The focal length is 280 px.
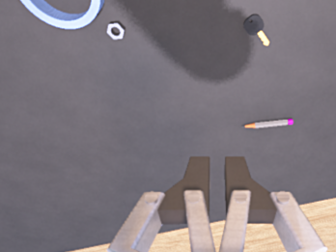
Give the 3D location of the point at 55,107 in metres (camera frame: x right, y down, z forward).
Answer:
(-0.174, -0.028, 0.499)

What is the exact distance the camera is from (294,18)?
1.179ft

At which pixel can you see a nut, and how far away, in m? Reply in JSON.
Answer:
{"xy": [113, 32], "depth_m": 0.401}

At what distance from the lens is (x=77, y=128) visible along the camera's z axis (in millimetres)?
525

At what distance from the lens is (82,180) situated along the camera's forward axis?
61.5 centimetres

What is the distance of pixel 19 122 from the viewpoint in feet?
1.73

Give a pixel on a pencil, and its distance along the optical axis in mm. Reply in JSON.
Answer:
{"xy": [270, 124], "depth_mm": 462}

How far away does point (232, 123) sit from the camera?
481 millimetres

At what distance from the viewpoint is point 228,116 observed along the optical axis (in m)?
0.47

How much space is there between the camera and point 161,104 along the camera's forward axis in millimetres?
471

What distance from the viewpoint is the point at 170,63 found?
1.390 ft

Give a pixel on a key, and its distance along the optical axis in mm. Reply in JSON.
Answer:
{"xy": [255, 27], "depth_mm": 370}
